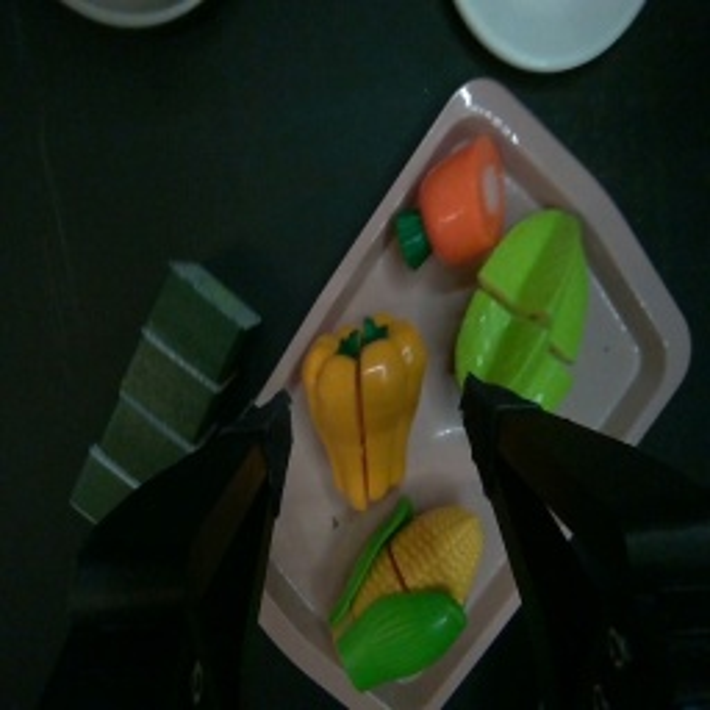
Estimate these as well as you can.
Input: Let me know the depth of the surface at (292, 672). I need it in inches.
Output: 8.5 in
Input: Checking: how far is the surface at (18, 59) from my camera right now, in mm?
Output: 185 mm
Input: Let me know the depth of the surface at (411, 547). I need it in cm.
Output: 18.3 cm
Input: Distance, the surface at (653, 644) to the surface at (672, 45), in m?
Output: 0.212 m
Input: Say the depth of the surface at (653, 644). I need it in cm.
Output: 6.6 cm
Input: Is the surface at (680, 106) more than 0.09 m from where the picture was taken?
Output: yes
